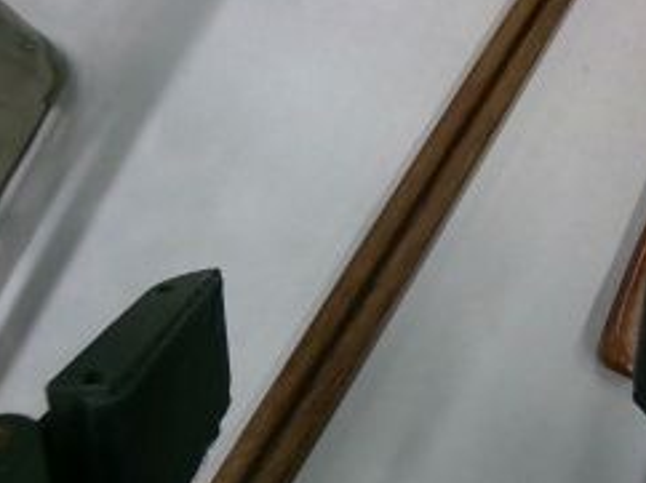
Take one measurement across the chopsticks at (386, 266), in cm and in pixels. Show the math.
Real span ≈ 1.4 cm
Edges: (359, 249), (406, 279)
Span in pixels = √((406 - 359)² + (279 - 249)²) = 56 px
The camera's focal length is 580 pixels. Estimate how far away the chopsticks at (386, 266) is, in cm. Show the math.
Depth = focal length × real span / span in pixels = 580 × 1.4 / 56 = 14.5 cm
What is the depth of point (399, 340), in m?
0.14
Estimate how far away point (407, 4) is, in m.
0.15
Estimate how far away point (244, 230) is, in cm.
14.8
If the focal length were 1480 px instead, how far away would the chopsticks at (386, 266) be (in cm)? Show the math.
Depth = focal length × real span / span in pixels = 1480 × 1.4 / 56 = 37.0 cm
